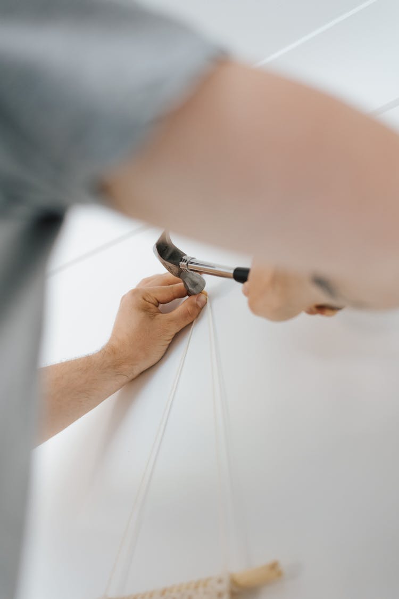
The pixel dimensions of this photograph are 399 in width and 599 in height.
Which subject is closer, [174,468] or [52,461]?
[174,468]

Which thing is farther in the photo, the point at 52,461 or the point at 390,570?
the point at 52,461

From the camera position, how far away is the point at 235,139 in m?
0.35

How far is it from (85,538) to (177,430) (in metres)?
0.25

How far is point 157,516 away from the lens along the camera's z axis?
2.93 feet

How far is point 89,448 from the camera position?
1136 millimetres

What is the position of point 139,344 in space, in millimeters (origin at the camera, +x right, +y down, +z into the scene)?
(-118, 88, 1089)

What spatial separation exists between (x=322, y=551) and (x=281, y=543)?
0.06 metres

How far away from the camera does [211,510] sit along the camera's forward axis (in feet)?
2.74

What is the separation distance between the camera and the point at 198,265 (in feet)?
3.39

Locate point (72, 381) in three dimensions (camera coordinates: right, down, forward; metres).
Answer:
(-0.26, 0.17, 1.13)

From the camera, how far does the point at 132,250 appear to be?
1.41m

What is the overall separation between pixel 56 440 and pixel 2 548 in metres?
0.81

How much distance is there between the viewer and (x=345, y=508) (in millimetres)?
717

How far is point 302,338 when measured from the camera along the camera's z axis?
0.90m

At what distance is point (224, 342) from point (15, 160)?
2.26ft

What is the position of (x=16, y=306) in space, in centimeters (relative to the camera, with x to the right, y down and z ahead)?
(-15, 1, 45)

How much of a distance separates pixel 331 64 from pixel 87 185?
100 cm

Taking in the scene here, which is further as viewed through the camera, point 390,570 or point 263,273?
point 263,273

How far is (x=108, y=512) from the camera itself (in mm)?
981

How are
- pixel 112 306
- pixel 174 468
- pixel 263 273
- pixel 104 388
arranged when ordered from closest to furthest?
pixel 263 273
pixel 174 468
pixel 104 388
pixel 112 306

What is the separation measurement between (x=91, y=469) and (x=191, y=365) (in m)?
0.29

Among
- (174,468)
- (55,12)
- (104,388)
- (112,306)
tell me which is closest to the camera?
(55,12)
